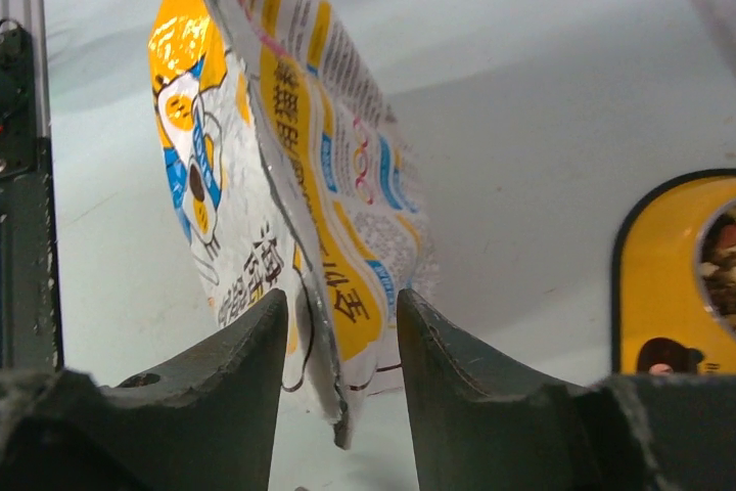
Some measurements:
With respect to the fingers, the yellow double-bowl feeder is located on the right.
The gripper's remaining advance to be level with the yellow double-bowl feeder is 7.7 centimeters.
